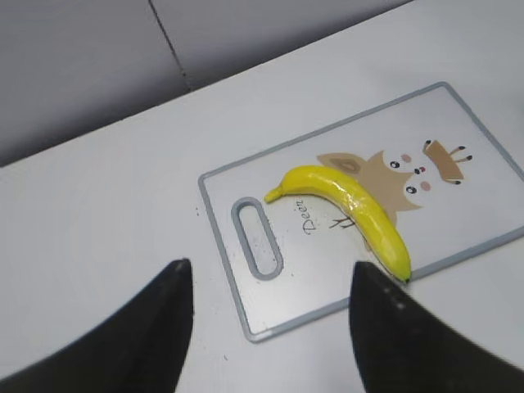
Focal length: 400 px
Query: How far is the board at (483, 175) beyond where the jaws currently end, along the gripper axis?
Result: 34.9 cm.
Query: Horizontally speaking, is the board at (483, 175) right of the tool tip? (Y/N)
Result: Y.
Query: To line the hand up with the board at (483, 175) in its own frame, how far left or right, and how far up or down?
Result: Right 25.2 cm, down 8.4 cm.
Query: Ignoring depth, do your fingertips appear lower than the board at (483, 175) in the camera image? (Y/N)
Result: Y.
